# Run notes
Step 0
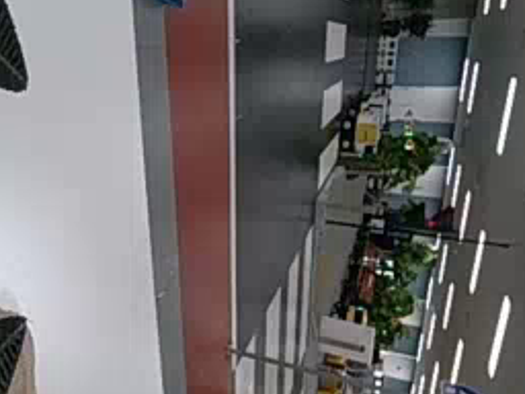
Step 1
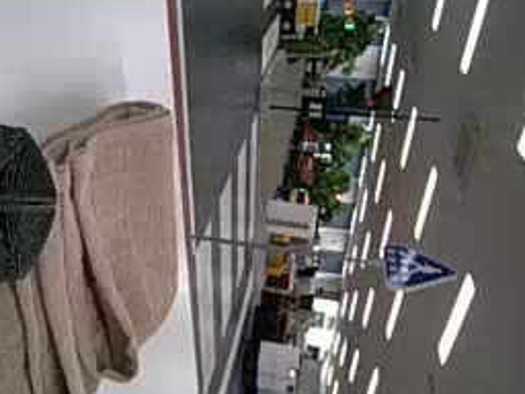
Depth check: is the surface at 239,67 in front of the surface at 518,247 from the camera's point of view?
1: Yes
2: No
2: No
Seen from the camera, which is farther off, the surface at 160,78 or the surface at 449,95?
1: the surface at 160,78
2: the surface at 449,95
2: the surface at 449,95
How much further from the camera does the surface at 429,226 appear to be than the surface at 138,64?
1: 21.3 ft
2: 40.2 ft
1: 21.3 ft
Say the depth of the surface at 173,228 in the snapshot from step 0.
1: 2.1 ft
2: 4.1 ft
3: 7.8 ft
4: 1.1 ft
3: 7.8 ft
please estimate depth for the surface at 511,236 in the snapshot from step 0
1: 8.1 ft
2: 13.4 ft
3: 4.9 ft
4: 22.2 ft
4: 22.2 ft
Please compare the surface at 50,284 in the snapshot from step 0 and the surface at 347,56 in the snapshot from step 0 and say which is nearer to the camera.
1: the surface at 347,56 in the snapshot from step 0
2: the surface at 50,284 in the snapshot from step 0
2: the surface at 50,284 in the snapshot from step 0
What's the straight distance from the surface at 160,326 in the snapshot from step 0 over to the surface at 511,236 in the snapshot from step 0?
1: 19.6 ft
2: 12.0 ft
1: 19.6 ft
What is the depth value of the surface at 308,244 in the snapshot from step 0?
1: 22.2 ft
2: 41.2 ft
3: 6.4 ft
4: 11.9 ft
1: 22.2 ft
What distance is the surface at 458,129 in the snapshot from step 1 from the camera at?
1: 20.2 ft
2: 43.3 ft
1: 20.2 ft
